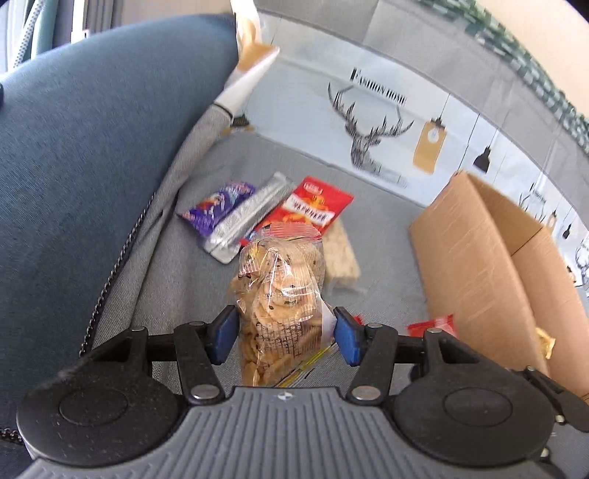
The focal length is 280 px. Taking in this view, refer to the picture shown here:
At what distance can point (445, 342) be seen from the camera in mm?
81

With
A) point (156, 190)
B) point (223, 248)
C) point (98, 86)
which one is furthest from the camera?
point (223, 248)

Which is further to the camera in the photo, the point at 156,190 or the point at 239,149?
the point at 239,149

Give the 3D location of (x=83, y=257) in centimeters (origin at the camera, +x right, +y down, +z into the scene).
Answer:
(-12.0, 0.7, 12.8)

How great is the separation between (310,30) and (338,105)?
0.547ft

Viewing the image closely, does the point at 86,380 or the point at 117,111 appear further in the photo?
the point at 117,111

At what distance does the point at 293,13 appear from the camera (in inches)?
14.88

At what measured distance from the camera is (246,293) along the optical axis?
138mm

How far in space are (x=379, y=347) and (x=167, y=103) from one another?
9.26 inches

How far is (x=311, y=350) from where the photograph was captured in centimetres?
13.2

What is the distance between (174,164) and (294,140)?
0.244m

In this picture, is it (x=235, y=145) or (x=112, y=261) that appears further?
(x=235, y=145)

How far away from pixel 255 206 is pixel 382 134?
35.9cm

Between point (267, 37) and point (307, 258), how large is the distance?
1.589 ft

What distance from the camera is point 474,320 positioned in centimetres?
22.9

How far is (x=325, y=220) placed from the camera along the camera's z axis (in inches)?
11.29

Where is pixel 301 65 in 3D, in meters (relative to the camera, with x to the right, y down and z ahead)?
(0.027, -0.348, 0.444)

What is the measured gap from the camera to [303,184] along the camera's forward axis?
1.065 ft

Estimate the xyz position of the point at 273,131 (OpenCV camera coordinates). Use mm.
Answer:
(-24, -192, 431)

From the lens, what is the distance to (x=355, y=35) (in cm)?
40.6

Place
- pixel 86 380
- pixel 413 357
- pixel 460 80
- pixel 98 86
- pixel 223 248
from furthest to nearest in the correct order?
pixel 460 80 → pixel 223 248 → pixel 98 86 → pixel 413 357 → pixel 86 380

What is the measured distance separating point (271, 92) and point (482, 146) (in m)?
0.508

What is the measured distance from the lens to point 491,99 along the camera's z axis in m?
0.442
